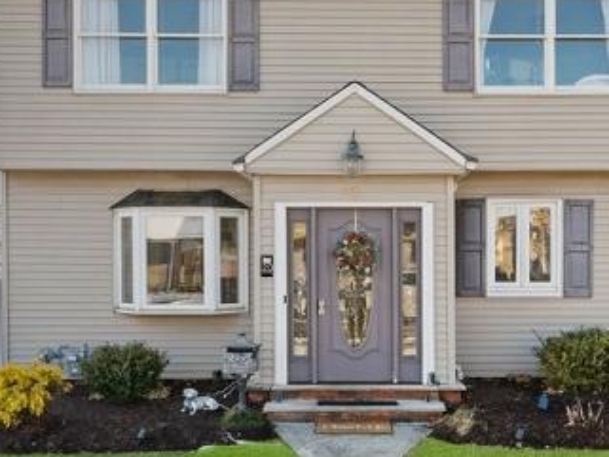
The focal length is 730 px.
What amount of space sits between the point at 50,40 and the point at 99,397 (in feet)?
15.3

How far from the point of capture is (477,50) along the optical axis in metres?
9.56

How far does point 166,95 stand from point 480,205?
4.45 metres

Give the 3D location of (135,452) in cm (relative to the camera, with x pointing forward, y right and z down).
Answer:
(703, -155, 210)

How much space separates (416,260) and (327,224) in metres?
1.16

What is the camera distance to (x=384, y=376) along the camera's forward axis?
8.75 meters

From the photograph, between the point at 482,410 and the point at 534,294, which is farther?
the point at 534,294

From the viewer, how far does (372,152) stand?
8.61 metres

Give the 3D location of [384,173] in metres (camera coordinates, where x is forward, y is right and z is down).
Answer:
(8.62, 0.97, -0.65)

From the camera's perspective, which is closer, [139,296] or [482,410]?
[482,410]

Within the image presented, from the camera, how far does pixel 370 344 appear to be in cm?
880

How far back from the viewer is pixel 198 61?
9.88 meters

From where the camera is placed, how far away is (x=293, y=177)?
8.79m

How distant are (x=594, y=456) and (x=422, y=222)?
3338 millimetres

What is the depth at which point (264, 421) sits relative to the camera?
26.0 ft

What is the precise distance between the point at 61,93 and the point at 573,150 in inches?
267

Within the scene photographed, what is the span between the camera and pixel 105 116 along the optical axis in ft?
32.3

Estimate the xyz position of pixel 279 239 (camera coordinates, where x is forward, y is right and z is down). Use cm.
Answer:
(883, -27, 14)

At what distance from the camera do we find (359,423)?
7.84 m

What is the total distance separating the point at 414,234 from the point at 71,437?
14.2 ft
